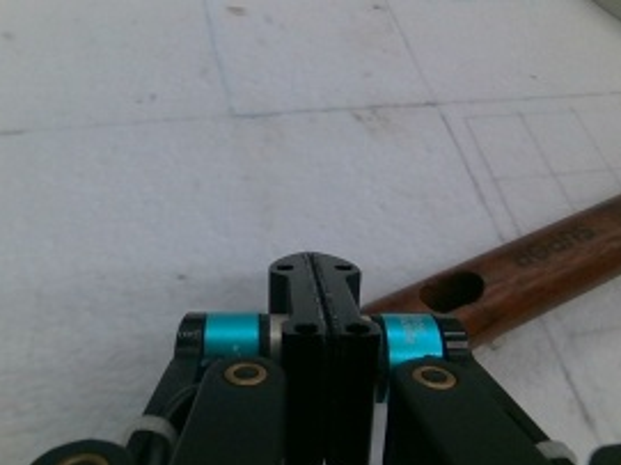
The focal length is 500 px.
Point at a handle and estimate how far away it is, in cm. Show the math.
Pixel: (580, 241)
Endpoints: (556, 224), (584, 289)
Size in the image = √((584 − 556)² + (289 − 224)²) = 71 px
True size ≈ 1.6 cm
Depth = focal length × true size ÷ size in the image = 500 × 1.6 ÷ 71 = 11.3 cm
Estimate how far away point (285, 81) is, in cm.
15.1
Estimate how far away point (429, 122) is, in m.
0.15
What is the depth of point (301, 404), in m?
0.08
